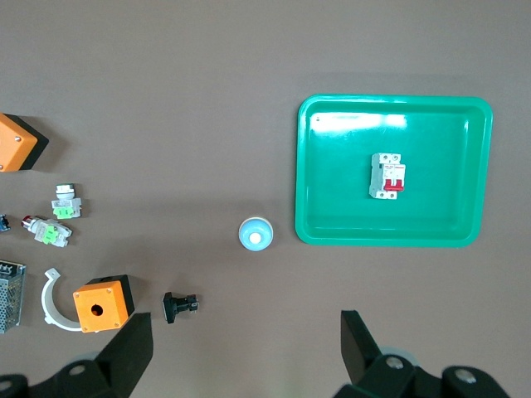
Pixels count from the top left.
The photo shows the green tray @ 440,134, relative to the orange box @ 104,300, on the right.
Along the image's vertical axis, the orange box @ 104,300 is displaced from the green tray @ 440,134 in this direction: down.
